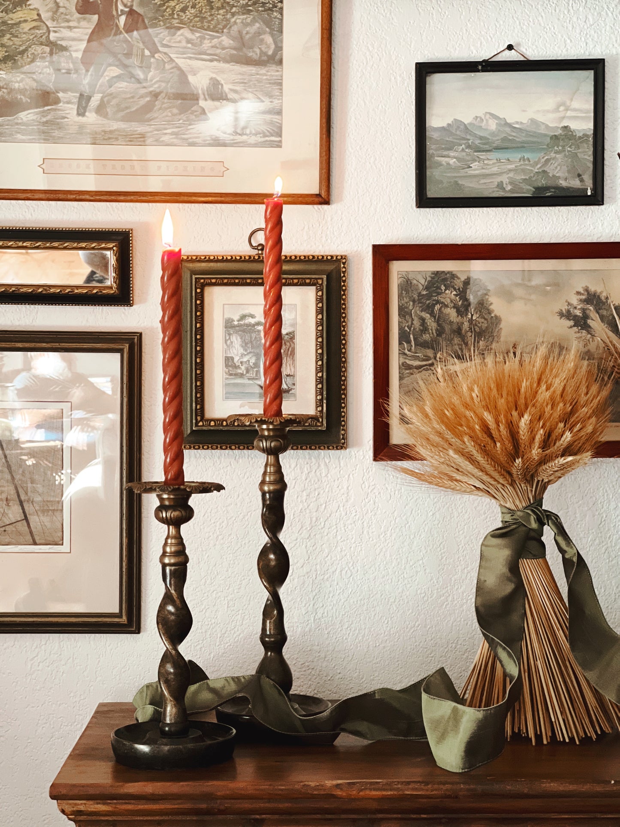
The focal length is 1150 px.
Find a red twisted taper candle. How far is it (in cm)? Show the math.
Pixel: (171, 356)
Opposite edges: (166, 210), (173, 483)
Apparent size = sqrt((173 - 166)^2 + (483 - 210)^2) = 273 px
Physical size: about 27.5 cm
Distance = focal length * physical size / apparent size = 1150 * 27.5 / 273 = 115.8 cm
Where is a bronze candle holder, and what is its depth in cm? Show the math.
Pixel: (273, 602)
Opposite edges: (271, 419), (273, 738)
Apparent size = sqrt((273 - 271)^2 + (738 - 419)^2) = 319 px
Physical size: about 35.2 cm
Distance = focal length * physical size / apparent size = 1150 * 35.2 / 319 = 126.9 cm
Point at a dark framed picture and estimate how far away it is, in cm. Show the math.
Pixel: (242, 350)
Opposite edges: (252, 447), (259, 255)
Apparent size = sqrt((259 - 252)^2 + (447 - 255)^2) = 192 px
Physical size: about 24.1 cm
Distance = focal length * physical size / apparent size = 1150 * 24.1 / 192 = 144.3 cm
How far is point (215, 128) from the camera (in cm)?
143.7
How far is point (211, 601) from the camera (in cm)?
143.3
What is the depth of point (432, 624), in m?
1.435
